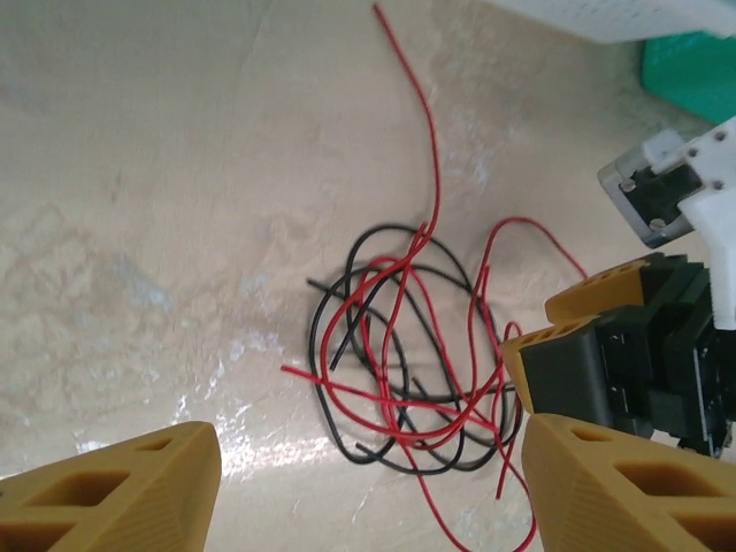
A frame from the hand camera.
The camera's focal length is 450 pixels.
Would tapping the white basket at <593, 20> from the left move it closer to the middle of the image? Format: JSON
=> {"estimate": "no"}
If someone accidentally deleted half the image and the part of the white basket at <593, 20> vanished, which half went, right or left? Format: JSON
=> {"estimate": "right"}
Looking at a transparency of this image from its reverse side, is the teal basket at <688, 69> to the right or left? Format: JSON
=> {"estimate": "left"}
